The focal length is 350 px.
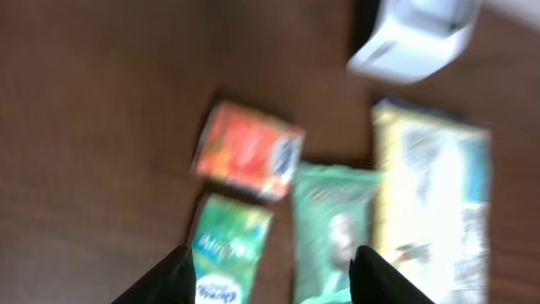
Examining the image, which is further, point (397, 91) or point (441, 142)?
point (397, 91)

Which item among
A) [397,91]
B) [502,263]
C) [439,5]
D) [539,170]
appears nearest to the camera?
[439,5]

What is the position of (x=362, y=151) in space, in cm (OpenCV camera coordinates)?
(8.8, -0.1, 32.9)

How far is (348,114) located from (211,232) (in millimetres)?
170

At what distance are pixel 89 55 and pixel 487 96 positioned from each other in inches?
16.38

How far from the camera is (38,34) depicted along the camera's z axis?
0.788 feet

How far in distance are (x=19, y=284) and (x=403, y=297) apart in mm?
251

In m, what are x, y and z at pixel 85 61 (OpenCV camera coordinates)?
(-0.135, -0.067, 0.250)

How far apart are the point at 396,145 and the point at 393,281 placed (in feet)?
0.799

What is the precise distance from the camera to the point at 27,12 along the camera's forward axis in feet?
0.784

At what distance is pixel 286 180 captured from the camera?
0.874 feet

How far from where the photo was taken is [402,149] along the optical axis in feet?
0.976

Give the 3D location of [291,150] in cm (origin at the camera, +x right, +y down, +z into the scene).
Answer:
(1.7, -0.1, 27.1)

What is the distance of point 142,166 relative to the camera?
0.257 metres

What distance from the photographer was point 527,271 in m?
0.392

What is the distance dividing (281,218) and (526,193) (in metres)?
0.316

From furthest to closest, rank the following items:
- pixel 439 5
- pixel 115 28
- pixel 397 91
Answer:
pixel 397 91 → pixel 439 5 → pixel 115 28

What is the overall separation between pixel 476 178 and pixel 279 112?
0.191m

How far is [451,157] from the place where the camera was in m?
0.307

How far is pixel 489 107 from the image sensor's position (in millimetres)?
399

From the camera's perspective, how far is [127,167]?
9.95 inches

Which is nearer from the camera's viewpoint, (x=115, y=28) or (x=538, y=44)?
(x=115, y=28)
